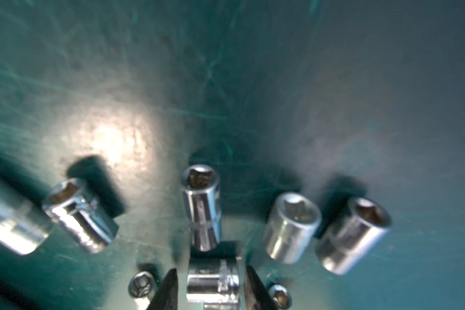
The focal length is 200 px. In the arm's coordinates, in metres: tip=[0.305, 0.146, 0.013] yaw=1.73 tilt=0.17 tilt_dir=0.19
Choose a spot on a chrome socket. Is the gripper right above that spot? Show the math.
Chrome socket: pixel (212, 281)
Where the gripper would land: (206, 289)
Offset right in the picture ≈ 0.001 m
Offset up in the picture ≈ 0.015 m
Picture right, in the arm's axes = (cos(yaw), sin(yaw)) = (cos(1.73), sin(1.73)) = (-0.159, 0.987)
Picture up, in the arm's axes = (-sin(yaw), cos(yaw)) = (-0.987, -0.159)
Move = offset right × picture right + offset up × picture up = 0.001 × (-0.159, 0.987) + 0.015 × (-0.987, -0.159) = (-0.015, -0.001) m
Target = tip + move = (0.305, 0.146) + (-0.015, -0.001) = (0.290, 0.145) m
Distance to move = √((-0.015)² + (-0.001)²) = 0.015 m
Lined up (within 0.02 m)? 0.015 < 0.02, so yes
